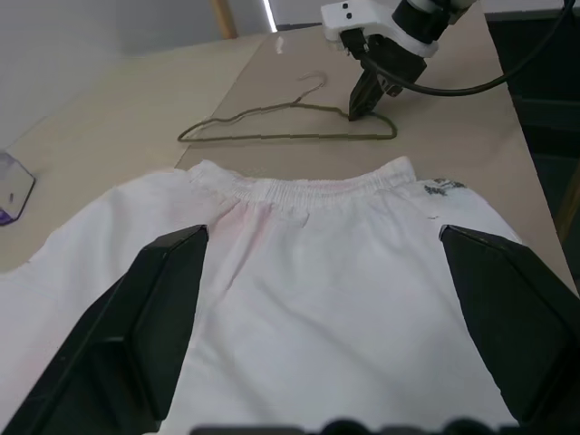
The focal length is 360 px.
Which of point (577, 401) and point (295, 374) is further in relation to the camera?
point (295, 374)

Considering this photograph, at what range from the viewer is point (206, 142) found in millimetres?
456

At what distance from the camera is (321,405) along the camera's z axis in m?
0.203

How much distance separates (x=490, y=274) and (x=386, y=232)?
0.661 feet

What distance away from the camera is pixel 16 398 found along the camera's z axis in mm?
245

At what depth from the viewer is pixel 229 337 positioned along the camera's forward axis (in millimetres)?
247

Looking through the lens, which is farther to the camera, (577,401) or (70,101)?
(70,101)

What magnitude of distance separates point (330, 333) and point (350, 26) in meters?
0.262

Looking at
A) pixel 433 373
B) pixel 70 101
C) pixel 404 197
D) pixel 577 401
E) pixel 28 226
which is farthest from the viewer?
pixel 70 101

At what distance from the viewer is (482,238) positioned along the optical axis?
8.6 cm

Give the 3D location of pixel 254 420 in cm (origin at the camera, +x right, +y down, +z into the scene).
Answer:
(-1.9, 11.6, 20.4)

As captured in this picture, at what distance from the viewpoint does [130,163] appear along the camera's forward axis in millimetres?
464

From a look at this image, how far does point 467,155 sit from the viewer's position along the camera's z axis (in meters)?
0.332

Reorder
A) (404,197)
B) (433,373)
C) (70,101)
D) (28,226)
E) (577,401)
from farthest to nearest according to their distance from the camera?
(70,101)
(28,226)
(404,197)
(433,373)
(577,401)

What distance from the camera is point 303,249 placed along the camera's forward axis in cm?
28.8

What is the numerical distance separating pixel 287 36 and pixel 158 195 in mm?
474

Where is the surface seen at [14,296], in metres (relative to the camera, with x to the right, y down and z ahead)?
(-0.244, 0.070, 0.319)

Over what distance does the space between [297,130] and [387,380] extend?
0.300 metres

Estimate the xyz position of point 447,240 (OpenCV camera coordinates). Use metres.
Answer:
(0.045, 0.006, 0.100)

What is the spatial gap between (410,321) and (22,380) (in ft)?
0.895

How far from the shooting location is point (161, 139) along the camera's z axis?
1.612 ft

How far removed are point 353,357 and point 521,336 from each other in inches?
6.33

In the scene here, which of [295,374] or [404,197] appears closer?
[295,374]
